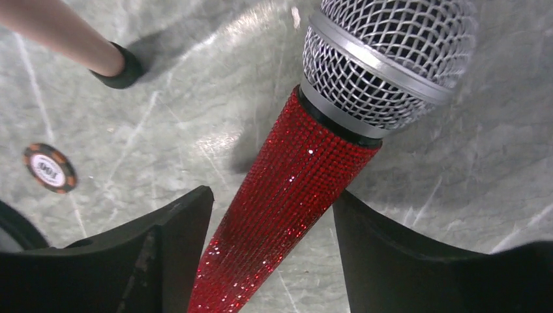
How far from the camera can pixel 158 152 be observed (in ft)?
0.56

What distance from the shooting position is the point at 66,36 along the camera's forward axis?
77mm

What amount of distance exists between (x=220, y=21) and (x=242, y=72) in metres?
0.02

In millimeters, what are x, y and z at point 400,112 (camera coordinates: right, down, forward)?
(35, -13, 83)

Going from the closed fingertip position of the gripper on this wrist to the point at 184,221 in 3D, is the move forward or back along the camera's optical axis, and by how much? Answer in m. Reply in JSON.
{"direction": "back", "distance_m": 0.044}

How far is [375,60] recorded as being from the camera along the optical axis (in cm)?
7.4

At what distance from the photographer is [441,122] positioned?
0.12 meters

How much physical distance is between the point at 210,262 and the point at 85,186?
0.413 ft

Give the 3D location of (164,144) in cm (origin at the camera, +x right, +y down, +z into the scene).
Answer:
(-6.9, -0.6, 16.7)

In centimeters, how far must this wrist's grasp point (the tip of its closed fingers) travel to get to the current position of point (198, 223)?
4.2

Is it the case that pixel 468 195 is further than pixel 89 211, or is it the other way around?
pixel 89 211

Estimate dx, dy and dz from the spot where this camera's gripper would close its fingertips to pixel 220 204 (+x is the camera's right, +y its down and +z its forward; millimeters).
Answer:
(-33, 12, 29)

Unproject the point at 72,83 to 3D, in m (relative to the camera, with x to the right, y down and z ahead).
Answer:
(-0.121, -0.041, 0.162)

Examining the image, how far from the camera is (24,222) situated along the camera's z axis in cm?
23.9

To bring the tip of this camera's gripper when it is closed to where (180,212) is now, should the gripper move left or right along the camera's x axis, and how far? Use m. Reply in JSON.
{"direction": "left", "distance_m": 0.030}

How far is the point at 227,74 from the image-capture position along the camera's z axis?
0.449 feet

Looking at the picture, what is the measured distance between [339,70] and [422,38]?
0.02m

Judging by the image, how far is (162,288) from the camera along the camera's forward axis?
8.6 centimetres

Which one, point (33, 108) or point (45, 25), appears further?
point (33, 108)

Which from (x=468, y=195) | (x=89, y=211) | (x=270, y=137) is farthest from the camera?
(x=89, y=211)

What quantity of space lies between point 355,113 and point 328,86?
12mm

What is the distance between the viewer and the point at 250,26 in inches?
4.90

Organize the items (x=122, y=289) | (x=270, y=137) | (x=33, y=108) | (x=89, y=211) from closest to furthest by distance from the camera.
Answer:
1. (x=122, y=289)
2. (x=270, y=137)
3. (x=33, y=108)
4. (x=89, y=211)

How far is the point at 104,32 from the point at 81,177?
0.11 m

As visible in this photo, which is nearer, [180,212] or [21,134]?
[180,212]

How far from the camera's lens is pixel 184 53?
0.451ft

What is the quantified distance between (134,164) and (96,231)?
3.49 inches
